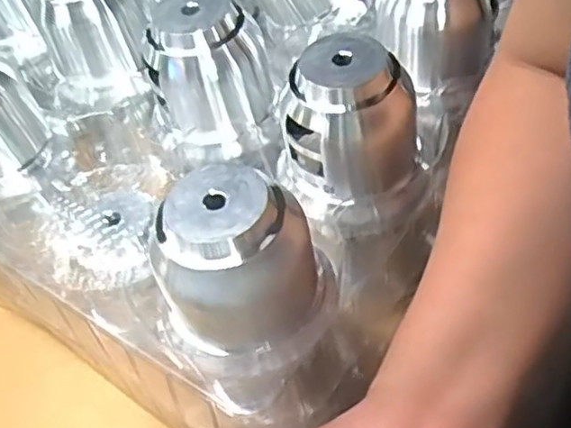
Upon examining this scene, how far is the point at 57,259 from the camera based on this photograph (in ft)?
1.31

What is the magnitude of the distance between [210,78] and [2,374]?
0.23 metres

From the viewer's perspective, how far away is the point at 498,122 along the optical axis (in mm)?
310

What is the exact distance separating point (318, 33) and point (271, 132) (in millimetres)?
89

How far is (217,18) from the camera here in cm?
38.6

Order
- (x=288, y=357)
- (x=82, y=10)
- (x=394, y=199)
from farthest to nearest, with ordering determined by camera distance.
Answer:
1. (x=82, y=10)
2. (x=394, y=199)
3. (x=288, y=357)

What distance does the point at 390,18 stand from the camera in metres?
0.42

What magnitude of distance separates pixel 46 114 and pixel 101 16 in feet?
0.27

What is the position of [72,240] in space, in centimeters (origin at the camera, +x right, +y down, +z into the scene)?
(-12.6, 1.6, 40.5)

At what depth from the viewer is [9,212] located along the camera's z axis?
440mm

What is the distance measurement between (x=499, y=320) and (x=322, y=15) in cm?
26.1

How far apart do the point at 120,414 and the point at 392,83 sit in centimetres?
25.6

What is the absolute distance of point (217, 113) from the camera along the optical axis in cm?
41.0

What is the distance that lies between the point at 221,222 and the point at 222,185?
0.02 meters

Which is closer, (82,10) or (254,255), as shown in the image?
(254,255)

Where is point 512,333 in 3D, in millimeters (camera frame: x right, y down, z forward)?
(97, 52, 282)

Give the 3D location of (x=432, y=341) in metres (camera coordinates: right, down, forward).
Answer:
(0.064, 0.056, 0.288)

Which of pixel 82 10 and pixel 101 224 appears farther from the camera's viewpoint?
pixel 82 10

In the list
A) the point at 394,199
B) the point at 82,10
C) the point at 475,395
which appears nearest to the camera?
the point at 475,395

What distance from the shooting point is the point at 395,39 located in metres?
0.42

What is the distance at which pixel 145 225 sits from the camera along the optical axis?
398 mm

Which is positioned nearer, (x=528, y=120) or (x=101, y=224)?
(x=528, y=120)

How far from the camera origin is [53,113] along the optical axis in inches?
19.11
